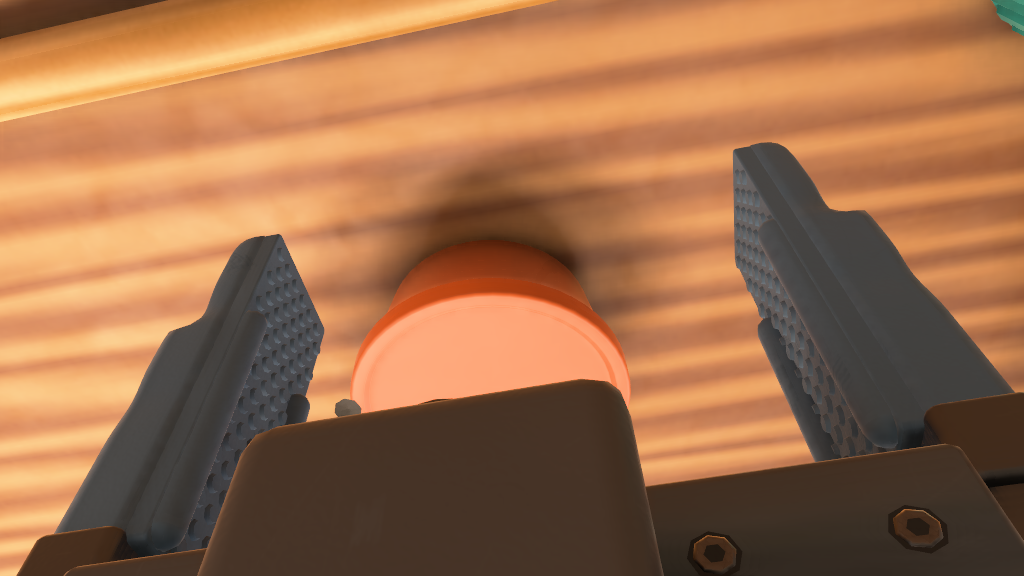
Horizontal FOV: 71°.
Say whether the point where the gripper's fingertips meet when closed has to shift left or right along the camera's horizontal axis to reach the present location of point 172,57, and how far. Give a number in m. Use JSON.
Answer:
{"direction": "left", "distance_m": 0.102}

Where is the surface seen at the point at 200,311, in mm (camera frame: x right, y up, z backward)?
(-130, -10, -302)

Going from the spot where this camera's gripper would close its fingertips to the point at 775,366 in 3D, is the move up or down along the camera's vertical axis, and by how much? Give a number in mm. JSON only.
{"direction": "down", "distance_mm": 23}

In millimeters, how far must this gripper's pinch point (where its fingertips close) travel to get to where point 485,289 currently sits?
84

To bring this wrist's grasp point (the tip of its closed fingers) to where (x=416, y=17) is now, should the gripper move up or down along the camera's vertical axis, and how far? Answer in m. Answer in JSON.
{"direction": "up", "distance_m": 0.070}

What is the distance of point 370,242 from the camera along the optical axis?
0.933 feet

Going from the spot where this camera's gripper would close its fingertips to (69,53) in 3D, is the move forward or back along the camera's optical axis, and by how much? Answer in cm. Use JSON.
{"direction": "forward", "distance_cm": 5.8}

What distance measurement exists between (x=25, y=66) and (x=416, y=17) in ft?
0.39

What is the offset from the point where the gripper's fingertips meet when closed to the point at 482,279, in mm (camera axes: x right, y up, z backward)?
(-10, -6, -87)

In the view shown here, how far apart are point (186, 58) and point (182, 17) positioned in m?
0.01

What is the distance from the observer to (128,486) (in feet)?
0.33

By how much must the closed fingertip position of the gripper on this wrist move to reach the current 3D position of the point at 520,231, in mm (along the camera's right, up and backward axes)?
(3, 13, -125)

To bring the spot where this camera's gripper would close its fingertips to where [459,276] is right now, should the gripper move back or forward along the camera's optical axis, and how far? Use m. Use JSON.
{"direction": "forward", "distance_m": 0.100}

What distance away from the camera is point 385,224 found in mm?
280

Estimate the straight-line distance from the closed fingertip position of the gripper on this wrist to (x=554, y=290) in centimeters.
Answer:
9.2

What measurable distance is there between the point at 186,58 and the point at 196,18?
0.040 ft

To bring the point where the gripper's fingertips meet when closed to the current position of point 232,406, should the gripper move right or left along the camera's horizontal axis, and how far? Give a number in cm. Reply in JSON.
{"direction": "left", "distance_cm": 4.5}

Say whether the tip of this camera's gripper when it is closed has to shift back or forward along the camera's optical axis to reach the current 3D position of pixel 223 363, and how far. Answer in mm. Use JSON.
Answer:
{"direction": "back", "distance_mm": 37}

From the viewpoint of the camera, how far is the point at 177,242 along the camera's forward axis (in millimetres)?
282

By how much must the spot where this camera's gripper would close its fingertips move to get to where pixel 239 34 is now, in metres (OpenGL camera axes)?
(-0.080, 0.065, -0.055)
